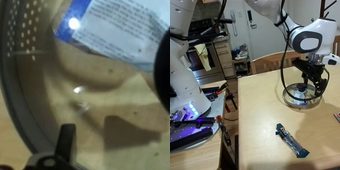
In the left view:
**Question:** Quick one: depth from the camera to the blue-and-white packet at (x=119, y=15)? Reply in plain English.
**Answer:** Close to 6.7 inches.

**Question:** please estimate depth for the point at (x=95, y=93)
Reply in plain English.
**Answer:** It's about 7.7 inches away.

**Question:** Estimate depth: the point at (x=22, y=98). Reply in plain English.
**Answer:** The camera is 7.7 inches from the point at (x=22, y=98).

